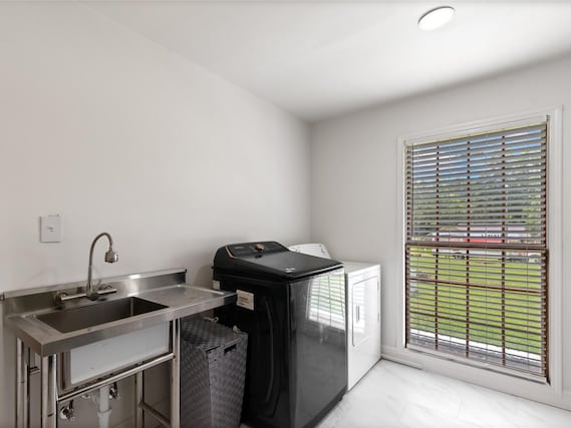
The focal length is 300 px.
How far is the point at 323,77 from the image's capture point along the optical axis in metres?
2.43

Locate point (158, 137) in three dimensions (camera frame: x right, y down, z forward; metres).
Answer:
(-0.83, -0.50, 1.93)

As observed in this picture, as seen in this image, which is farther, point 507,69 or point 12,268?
point 507,69

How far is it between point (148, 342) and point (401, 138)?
8.65ft

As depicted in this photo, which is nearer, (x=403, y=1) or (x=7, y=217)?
(x=7, y=217)

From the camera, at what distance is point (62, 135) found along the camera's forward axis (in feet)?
4.95

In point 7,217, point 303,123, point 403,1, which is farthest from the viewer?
point 303,123

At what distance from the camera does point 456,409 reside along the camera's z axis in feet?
7.18

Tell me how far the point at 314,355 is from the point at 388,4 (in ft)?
6.85

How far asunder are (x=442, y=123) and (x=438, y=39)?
0.91 meters

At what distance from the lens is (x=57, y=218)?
4.87 ft

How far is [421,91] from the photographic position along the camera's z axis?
2.70 meters

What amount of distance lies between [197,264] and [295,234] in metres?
1.28

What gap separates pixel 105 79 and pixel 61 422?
73.3 inches

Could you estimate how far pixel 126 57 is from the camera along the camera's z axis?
1785 millimetres

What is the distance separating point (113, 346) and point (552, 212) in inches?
113

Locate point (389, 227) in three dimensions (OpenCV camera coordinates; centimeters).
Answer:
(99, 13, 292)

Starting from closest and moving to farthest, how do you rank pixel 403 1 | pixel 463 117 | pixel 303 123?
pixel 403 1 → pixel 463 117 → pixel 303 123

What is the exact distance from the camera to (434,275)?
9.08 feet

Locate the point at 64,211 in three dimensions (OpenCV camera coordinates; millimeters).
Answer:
(-1148, -10, 1518)

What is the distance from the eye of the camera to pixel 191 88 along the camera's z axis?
7.06 feet

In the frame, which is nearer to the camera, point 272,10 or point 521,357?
point 272,10

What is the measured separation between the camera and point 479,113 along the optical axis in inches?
99.1
